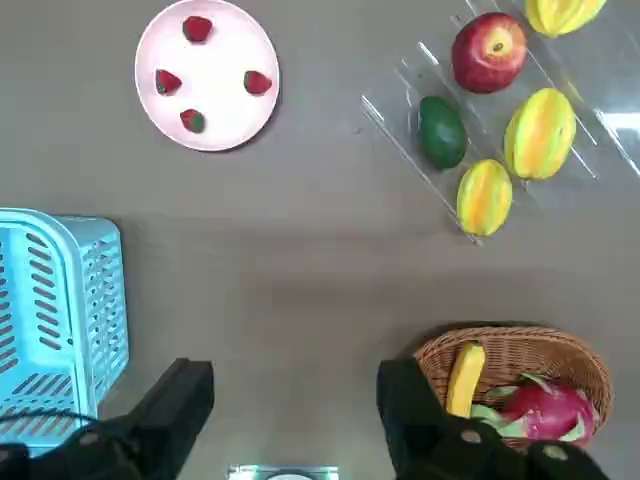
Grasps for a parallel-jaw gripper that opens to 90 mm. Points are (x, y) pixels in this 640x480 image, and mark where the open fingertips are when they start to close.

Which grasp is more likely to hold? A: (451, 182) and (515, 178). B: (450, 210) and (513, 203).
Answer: B

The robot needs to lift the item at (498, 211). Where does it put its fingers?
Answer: [[450, 202], [512, 207]]

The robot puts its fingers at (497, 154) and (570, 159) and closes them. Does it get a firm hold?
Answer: Yes

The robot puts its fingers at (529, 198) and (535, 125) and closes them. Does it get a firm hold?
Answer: No

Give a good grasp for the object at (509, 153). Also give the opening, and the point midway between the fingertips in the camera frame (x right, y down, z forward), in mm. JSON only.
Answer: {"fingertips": [[501, 127], [576, 122]], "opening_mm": 88, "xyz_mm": [251, -138, 446]}

